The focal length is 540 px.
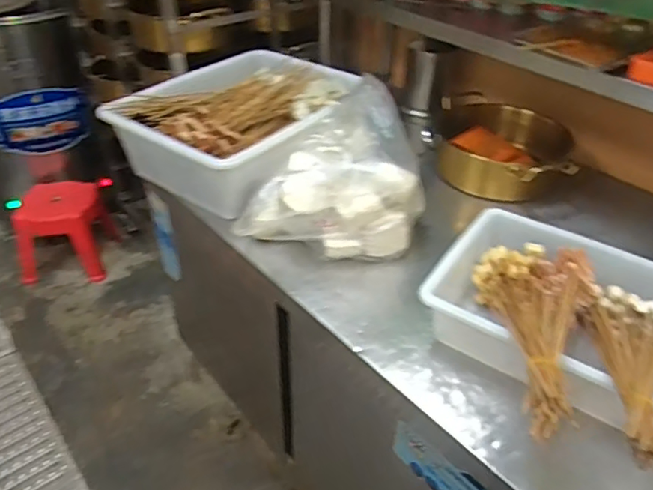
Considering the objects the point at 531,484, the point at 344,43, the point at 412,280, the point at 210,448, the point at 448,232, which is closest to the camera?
the point at 531,484

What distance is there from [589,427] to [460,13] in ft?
3.442

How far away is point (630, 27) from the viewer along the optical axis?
1041mm

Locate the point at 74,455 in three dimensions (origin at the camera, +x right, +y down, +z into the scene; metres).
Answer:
(-0.703, 0.586, 1.527)

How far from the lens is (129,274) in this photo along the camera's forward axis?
7.246 ft

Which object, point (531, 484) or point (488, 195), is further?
point (488, 195)

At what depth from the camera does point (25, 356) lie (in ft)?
5.969

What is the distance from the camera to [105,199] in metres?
2.345

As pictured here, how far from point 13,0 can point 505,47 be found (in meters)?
2.192

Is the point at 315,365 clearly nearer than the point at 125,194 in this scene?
Yes

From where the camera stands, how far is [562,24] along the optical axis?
1.183 meters

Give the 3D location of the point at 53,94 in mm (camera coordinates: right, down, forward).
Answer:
(-1089, -602, 2149)

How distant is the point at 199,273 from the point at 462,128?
0.737 meters

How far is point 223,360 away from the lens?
4.706 ft

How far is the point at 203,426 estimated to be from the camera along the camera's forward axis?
1.607 meters

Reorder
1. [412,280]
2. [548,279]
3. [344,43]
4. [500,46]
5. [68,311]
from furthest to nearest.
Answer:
[68,311] > [344,43] > [500,46] > [412,280] > [548,279]

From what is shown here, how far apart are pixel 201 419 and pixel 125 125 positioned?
92.7 centimetres

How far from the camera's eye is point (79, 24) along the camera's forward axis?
2.010m

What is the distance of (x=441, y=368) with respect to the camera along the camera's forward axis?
78.3cm

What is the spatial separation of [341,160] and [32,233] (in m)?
1.589

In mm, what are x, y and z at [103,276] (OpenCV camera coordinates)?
(-888, 124, 2165)

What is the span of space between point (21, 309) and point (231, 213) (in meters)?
1.386

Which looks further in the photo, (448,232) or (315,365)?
(448,232)
